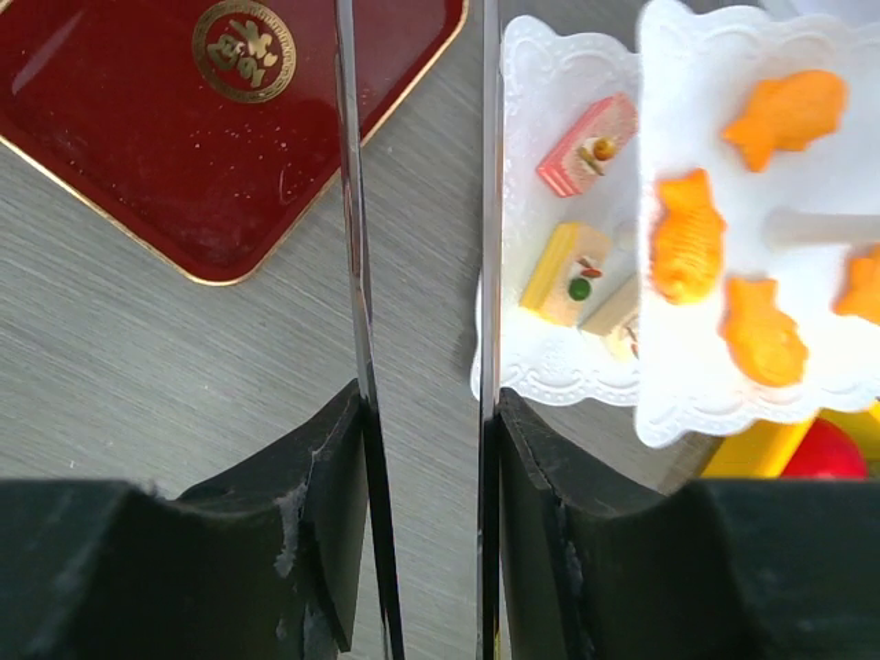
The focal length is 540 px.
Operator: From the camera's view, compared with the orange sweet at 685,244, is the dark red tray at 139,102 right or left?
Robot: Left.
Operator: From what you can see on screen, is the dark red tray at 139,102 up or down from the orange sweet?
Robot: Up.
